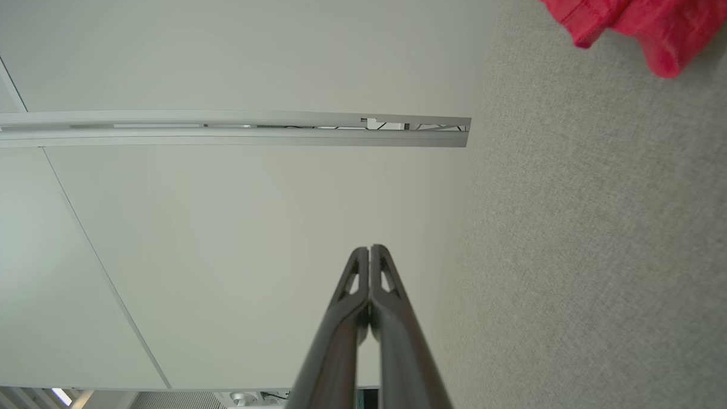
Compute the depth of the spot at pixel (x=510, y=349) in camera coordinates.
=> 238 millimetres
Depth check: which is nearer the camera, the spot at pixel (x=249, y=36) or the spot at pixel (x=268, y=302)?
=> The spot at pixel (x=249, y=36)
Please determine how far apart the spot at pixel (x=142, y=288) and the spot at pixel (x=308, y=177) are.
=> 635 millimetres
